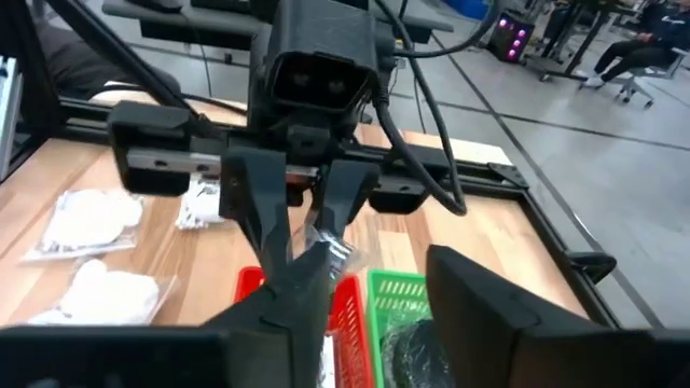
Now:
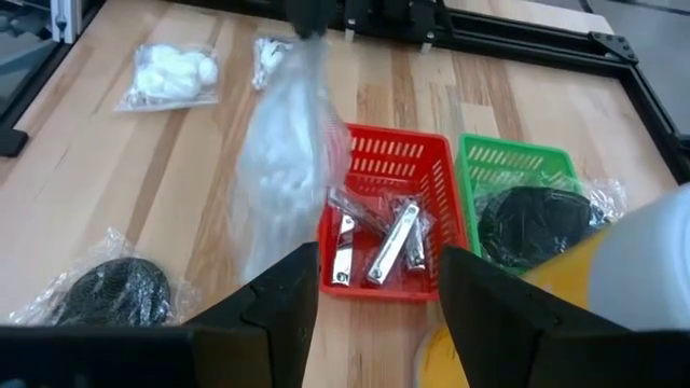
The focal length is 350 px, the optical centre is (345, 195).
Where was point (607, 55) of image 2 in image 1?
[503, 182]
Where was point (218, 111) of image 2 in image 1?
[137, 252]
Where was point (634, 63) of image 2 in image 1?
[526, 188]
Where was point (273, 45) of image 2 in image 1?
[200, 187]
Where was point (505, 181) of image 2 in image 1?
[415, 311]
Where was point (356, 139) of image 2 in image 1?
hidden
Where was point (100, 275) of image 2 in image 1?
out of view
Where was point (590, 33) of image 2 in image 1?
[488, 164]
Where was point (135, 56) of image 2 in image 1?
[57, 202]
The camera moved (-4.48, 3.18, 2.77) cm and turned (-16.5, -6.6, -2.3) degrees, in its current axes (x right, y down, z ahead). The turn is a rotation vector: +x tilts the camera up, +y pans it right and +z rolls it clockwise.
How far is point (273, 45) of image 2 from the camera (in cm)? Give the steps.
Same point in image 1: (200, 187)
Lens distortion: small
Without the rotation = (200, 187) rotated by (16.5, 6.6, 2.3) degrees = (242, 80)
Shift in y = 80 - 45 = 35 px
Pixels from centre = 80 - 195 = -115 px
Depth = (focal length · move down - pixels from centre · move ahead) / shift = (350 · 3.18 - (-115) · 2.77) / 35 = (1113 - (-318.55)) / 35 = 1431.55 / 35 = 40.9 cm
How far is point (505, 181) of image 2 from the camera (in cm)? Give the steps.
Same point in image 1: (415, 311)
Lens distortion: small
Without the rotation = (415, 311) rotated by (16.5, 6.6, 2.3) degrees = (451, 211)
Shift in x = 451 - 505 = -54 px
Pixels from centre = 451 - 345 = 106 px
Depth = (focal length · move right - pixels from centre · move ahead) / shift = (350 · (-4.48) - 106 · 2.77) / (-54) = (-1568 - 293.62) / (-54) = -1861.62 / (-54) = 34.5 cm
